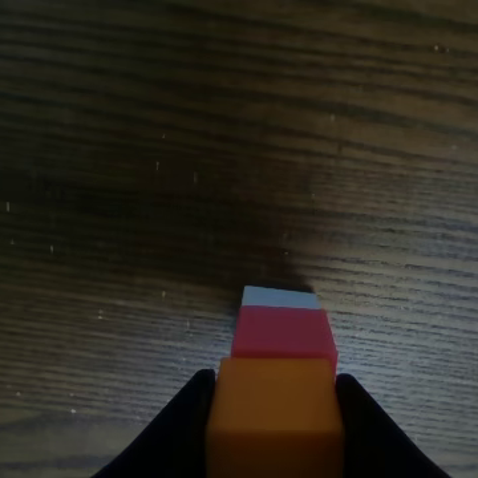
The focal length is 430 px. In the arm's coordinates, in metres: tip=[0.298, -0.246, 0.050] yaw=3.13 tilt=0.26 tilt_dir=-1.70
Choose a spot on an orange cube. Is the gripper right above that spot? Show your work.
Orange cube: at (275, 424)
Where the gripper would land: (271, 398)
Error right in the image ≈ 0.001 m
Error up in the image ≈ 0.005 m (measured parallel to the ground, though from here the point appears below the landing spot)
Image right, in the arm's axes = (cos(yaw), sin(yaw)) = (cos(3.13), sin(3.13)) = (-1.000, 0.012)
Image up, in the arm's axes = (-sin(yaw), cos(yaw)) = (-0.012, -1.000)
Move = error right × image right + error up × image up = 0.001 × (-1.000, 0.012) + 0.005 × (-0.012, -1.000) = (-0.001, -0.005) m
New position = tip + move = (0.298, -0.246) + (-0.001, -0.005) = (0.297, -0.251) m
Length of the move = √((-0.001)² + (-0.005)²) = 0.005 m
Lined up (within 0.02 m)? 0.005 < 0.02, so yes
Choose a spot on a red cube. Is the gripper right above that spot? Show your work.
Red cube: at (284, 331)
Where the gripper would land: (271, 398)
Error right in the image ≈ 0.004 m
Error up in the image ≈ 0.008 m
Image right, in the arm's axes = (cos(yaw), sin(yaw)) = (cos(3.13), sin(3.13)) = (-1.000, 0.012)
Image up, in the arm's axes = (-sin(yaw), cos(yaw)) = (-0.012, -1.000)
Move = error right × image right + error up × image up = 0.004 × (-1.000, 0.012) + 0.008 × (-0.012, -1.000) = (-0.004, -0.008) m
New position = tip + move = (0.298, -0.246) + (-0.004, -0.008) = (0.294, -0.254) m
Length of the move = √((-0.004)² + (-0.008)²) = 0.009 m
Lined up (within 0.02 m)? 0.009 < 0.02, so yes
